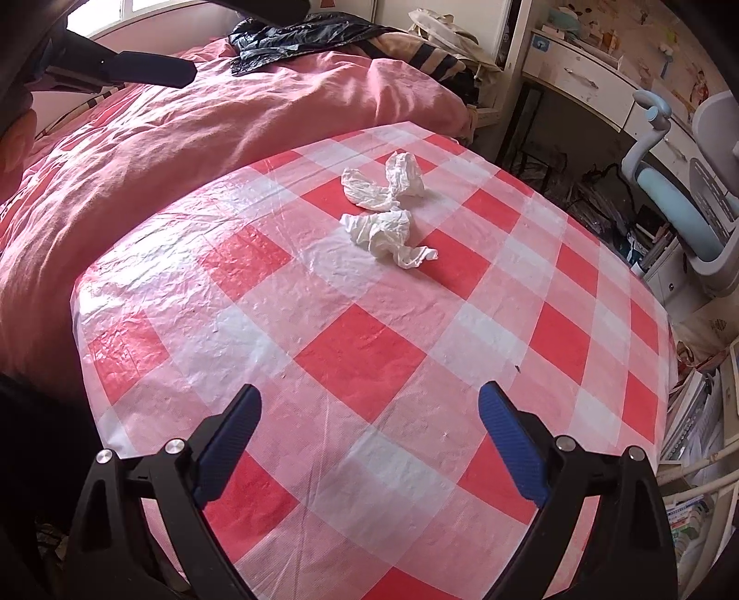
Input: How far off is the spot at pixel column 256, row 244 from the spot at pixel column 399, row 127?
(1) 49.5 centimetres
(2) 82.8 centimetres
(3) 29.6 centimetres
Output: 3
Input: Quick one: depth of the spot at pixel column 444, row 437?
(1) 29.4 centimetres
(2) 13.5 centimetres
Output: 2
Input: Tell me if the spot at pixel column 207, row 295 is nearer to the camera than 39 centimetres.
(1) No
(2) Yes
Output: 2
